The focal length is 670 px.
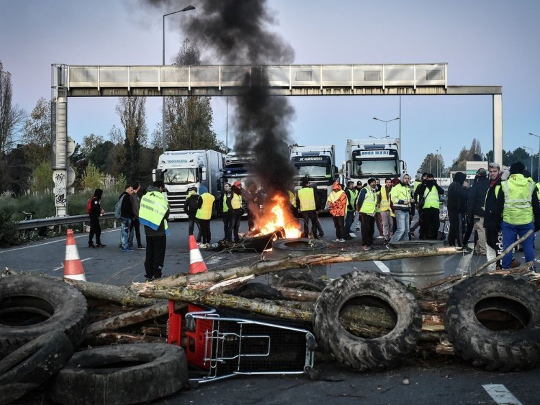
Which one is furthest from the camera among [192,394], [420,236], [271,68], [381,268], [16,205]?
[16,205]

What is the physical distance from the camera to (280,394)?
16.7ft

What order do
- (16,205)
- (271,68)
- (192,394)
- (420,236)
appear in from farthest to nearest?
(16,205) → (271,68) → (420,236) → (192,394)

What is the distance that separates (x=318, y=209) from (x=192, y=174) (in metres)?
14.9

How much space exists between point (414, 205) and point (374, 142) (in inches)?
436

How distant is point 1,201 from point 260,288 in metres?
35.8

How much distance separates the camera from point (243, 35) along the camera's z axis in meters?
23.3

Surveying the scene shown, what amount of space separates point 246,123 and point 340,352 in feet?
63.8

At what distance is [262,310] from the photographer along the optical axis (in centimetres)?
592

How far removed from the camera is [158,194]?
1095cm

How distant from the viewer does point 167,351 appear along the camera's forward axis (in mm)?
5403

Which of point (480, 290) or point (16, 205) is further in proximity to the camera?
point (16, 205)

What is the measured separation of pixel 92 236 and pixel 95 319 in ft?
44.4

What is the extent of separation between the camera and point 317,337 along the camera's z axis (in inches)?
224

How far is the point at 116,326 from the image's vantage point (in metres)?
6.18

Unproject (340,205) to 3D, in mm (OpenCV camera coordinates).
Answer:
(2210, 85, 20821)

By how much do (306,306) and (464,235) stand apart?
11.7 m

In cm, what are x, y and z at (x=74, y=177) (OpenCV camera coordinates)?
(-805, -104, 2770)

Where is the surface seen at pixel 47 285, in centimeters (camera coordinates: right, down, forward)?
(-208, 78, 632)

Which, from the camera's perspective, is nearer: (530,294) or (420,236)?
(530,294)

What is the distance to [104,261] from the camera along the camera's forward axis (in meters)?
15.6

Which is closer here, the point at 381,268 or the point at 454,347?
the point at 454,347

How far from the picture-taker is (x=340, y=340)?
219 inches
